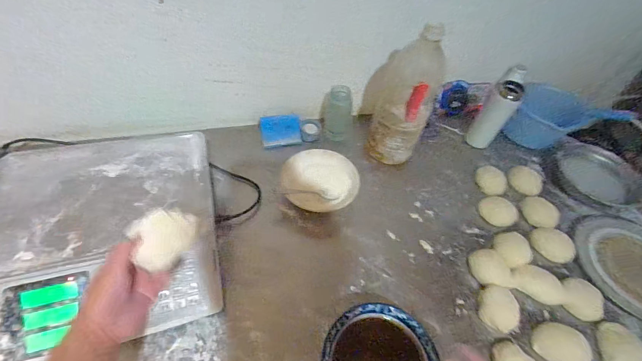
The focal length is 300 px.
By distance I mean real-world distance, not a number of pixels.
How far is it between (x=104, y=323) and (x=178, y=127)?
24.59 inches

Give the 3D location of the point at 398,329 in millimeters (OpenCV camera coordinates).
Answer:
(123, 237, 479)

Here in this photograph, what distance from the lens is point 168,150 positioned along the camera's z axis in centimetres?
59.2

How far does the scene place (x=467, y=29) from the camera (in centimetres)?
98.5

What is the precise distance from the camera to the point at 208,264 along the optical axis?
50.5 cm

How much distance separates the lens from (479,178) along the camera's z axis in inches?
28.99

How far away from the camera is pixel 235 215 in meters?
0.638

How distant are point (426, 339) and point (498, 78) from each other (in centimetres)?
77.1

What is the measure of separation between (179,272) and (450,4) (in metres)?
1.133

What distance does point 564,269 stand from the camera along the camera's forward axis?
2.019ft

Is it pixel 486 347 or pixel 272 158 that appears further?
pixel 272 158

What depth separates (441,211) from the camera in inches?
26.56

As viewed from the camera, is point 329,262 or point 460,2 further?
point 460,2

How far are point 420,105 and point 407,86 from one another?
0.156 feet

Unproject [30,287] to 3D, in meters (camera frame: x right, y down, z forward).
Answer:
(-0.426, 0.157, 0.443)

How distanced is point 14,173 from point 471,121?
1003mm

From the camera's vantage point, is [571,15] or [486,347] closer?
[486,347]

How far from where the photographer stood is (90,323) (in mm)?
297

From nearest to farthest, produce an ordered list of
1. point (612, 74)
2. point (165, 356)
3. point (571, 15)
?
1. point (165, 356)
2. point (571, 15)
3. point (612, 74)

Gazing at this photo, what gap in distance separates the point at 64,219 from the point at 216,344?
0.319 meters

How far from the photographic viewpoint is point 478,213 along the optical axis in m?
0.692

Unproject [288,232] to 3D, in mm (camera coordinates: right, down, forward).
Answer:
(-68, 111, 639)

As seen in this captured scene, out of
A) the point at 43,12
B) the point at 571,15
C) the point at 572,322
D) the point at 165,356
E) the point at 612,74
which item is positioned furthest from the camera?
the point at 612,74
